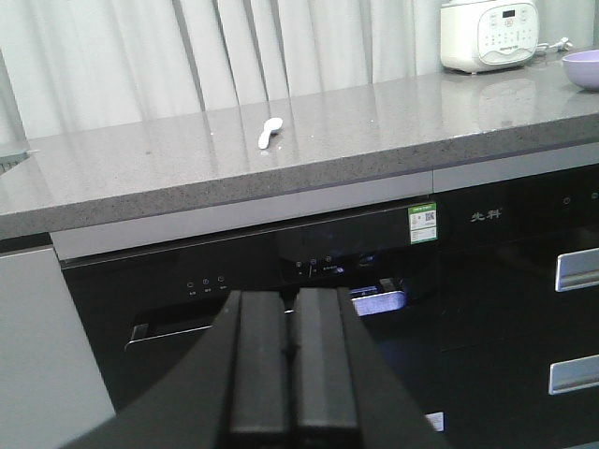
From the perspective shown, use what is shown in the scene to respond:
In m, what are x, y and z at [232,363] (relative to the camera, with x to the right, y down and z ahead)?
(-0.010, 0.029, 0.086)

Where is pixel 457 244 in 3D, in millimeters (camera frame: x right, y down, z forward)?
(285, 66, 783)

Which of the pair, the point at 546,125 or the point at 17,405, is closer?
the point at 546,125

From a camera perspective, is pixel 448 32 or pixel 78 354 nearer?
pixel 78 354

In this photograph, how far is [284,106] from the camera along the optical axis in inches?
46.05

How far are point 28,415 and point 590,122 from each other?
103.0cm

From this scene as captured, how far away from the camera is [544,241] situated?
2.611 ft

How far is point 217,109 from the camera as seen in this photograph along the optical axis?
4.197 feet

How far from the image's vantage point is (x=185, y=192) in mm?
698

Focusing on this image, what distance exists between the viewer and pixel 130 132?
1.151m

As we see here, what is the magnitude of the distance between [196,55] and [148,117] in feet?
0.725

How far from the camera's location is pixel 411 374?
87.1cm

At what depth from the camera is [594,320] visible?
865 millimetres

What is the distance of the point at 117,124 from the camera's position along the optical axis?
1.296m

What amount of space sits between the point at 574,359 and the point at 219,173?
2.499ft

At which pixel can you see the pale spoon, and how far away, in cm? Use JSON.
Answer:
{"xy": [270, 132], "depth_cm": 85.6}

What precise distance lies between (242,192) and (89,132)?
732 mm

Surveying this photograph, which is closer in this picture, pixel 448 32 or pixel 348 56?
pixel 448 32
